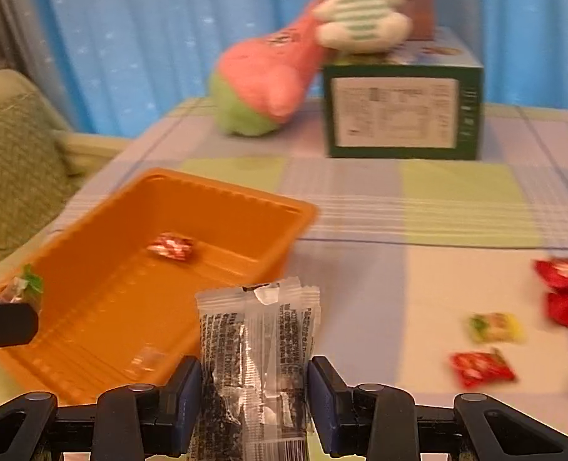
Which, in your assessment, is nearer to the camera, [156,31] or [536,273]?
[536,273]

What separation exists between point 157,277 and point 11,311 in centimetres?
28.9

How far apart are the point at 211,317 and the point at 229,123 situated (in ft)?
1.88

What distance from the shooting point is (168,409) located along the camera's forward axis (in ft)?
0.31

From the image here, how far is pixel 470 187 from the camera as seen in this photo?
530mm

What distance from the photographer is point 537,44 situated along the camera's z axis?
75.8 cm

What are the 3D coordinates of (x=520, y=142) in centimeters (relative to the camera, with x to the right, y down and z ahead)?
(34.6, -13.1, 61.4)

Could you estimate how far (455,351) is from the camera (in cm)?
34.5

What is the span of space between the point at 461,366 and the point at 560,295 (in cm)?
12.5

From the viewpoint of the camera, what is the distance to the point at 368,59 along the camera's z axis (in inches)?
21.71

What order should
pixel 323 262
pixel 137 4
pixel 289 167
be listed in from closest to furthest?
pixel 323 262
pixel 289 167
pixel 137 4

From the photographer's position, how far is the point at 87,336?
0.40 m

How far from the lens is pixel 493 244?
44.2cm

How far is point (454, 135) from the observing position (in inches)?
22.28

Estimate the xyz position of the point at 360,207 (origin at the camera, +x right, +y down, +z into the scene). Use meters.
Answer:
(0.084, -0.025, 0.509)

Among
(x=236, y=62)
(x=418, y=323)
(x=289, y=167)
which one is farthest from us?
(x=236, y=62)

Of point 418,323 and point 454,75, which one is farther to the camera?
point 454,75

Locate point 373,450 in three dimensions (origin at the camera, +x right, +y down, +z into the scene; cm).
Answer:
(1.6, 3.7, 7.2)

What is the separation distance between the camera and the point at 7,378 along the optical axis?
357 mm

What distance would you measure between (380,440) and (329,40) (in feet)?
1.79

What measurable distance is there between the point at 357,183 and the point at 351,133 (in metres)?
0.08

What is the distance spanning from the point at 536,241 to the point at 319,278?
233 millimetres

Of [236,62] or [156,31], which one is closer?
[236,62]
